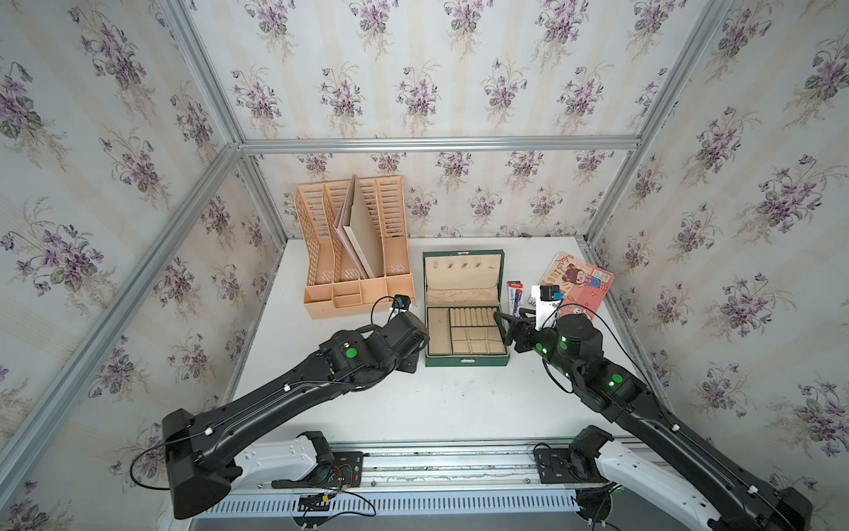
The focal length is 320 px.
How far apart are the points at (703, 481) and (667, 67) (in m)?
0.94
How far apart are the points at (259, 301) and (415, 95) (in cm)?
82.3
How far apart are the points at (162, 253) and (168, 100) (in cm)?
35.3
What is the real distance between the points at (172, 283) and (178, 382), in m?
0.23
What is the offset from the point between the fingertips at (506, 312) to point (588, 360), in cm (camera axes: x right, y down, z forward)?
8.4, 5.3, -20.7
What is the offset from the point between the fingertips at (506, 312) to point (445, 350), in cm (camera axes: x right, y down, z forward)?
-13.2, 12.6, 15.2
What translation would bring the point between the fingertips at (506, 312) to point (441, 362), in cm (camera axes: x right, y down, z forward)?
-14.6, 15.6, 14.0
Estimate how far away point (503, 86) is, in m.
0.88
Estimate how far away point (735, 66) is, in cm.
72.1
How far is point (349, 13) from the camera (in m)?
0.75
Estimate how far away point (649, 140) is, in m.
0.94
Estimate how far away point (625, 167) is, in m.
1.03
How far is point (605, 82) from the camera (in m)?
0.87
